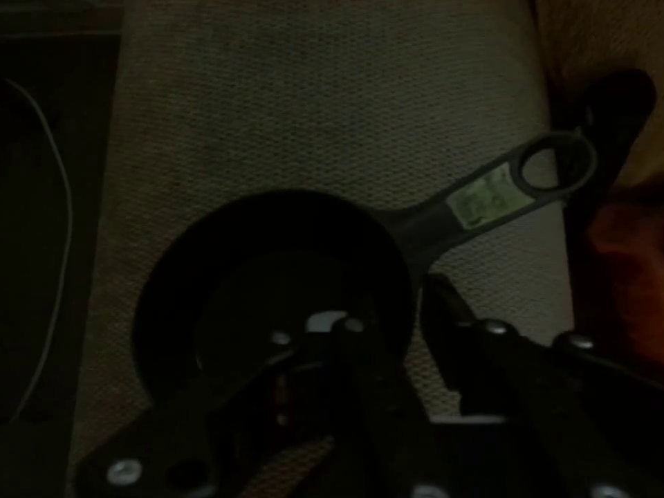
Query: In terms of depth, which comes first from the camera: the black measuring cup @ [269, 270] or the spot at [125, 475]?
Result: spot at [125, 475]
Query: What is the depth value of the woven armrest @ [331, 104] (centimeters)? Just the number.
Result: 22.5
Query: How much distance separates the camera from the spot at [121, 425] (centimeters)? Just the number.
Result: 21.1
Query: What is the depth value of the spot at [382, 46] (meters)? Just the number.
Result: 0.235
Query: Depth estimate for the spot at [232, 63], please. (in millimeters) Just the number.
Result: 232
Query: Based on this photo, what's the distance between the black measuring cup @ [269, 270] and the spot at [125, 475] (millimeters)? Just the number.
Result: 121
